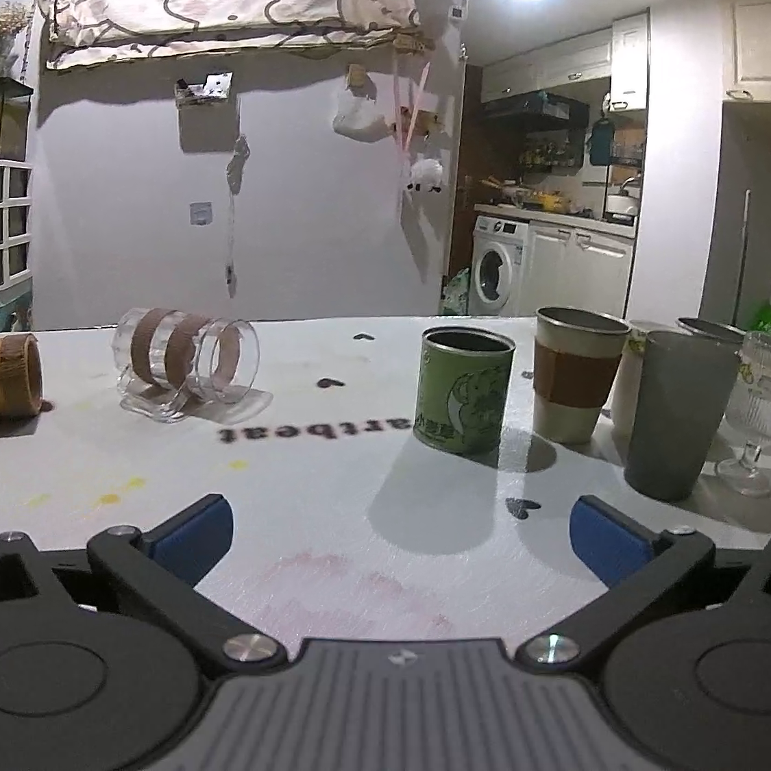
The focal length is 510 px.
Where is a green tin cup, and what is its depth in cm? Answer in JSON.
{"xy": [464, 376], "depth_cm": 36.8}
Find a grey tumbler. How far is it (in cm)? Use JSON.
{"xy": [689, 373], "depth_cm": 29.7}
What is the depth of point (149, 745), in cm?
4.0
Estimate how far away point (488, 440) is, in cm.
39.1
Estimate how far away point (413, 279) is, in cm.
137.0
